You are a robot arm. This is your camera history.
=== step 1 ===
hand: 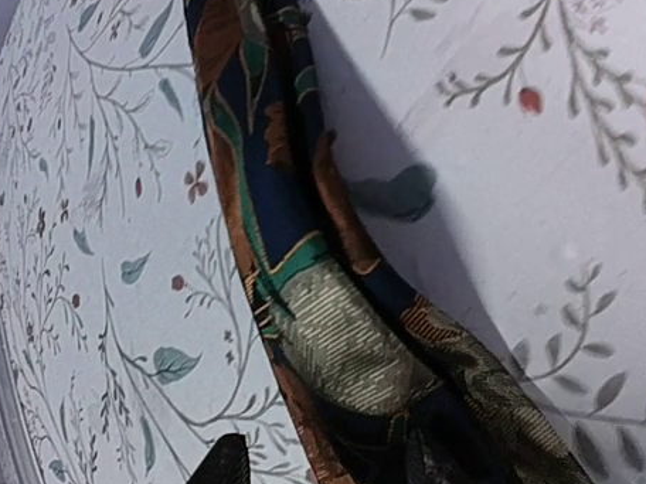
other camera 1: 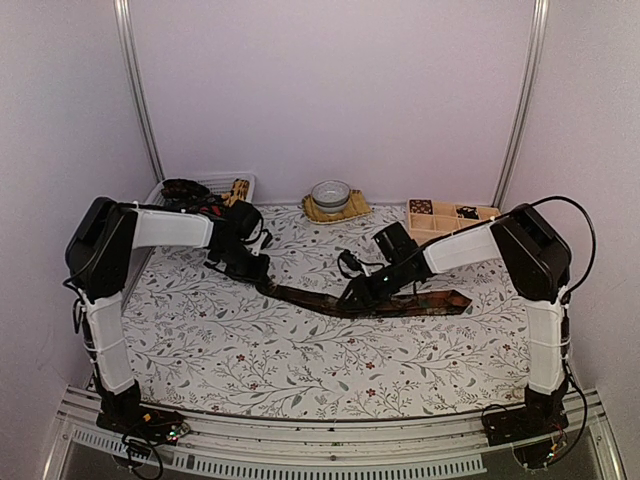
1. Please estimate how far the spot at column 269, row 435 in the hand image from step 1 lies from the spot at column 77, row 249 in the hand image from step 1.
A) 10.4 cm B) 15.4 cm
B
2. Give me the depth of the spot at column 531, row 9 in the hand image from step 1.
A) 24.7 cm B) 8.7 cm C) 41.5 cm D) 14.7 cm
B
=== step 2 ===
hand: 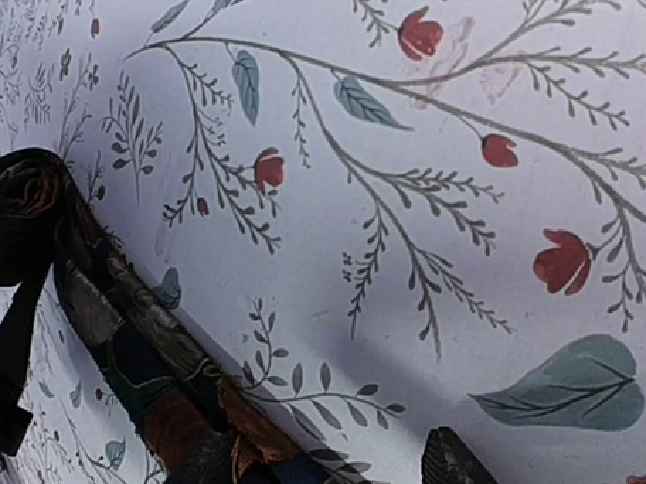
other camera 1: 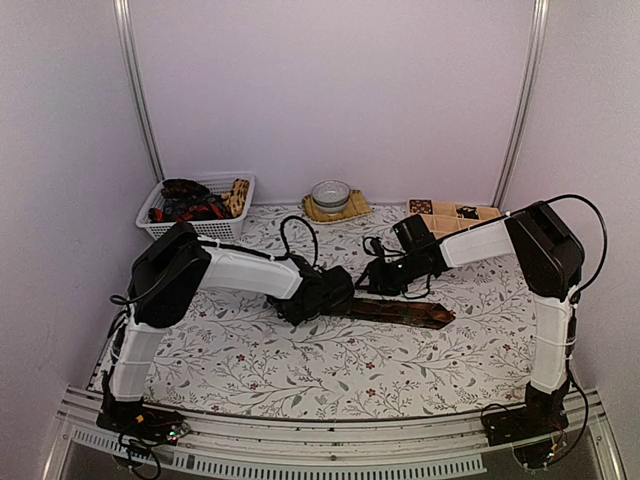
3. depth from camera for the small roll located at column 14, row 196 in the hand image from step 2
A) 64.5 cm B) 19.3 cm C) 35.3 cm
B
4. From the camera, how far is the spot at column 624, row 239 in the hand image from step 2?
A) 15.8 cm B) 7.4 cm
B
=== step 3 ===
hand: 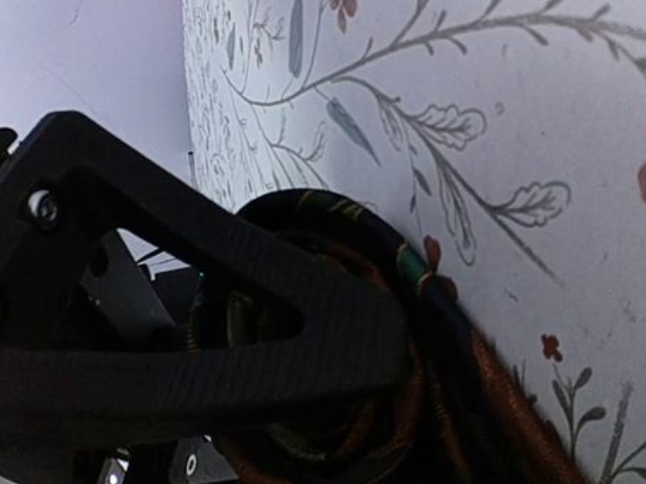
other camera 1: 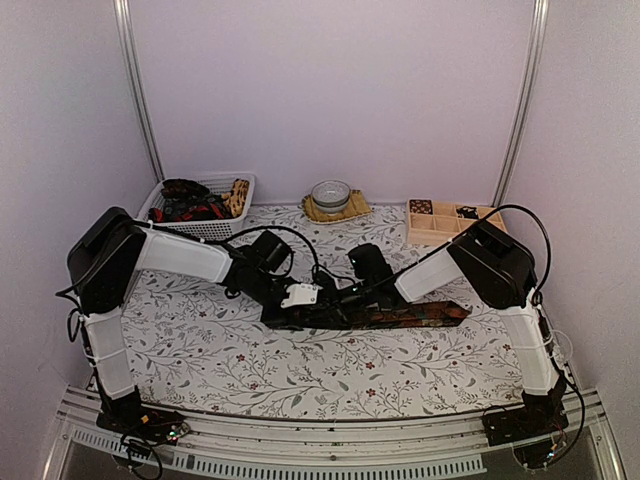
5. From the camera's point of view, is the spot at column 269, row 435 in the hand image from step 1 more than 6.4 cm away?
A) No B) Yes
B
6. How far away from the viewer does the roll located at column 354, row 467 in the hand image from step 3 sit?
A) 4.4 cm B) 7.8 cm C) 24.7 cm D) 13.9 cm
B
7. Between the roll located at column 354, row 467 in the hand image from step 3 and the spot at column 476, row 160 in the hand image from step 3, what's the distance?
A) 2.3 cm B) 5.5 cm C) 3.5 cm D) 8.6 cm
B
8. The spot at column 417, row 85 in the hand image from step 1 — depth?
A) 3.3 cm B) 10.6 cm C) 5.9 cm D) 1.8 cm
B
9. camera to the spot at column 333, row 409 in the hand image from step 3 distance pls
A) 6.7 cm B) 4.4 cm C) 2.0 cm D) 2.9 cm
A
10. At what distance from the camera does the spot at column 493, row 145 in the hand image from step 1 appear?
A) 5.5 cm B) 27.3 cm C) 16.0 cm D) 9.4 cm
D
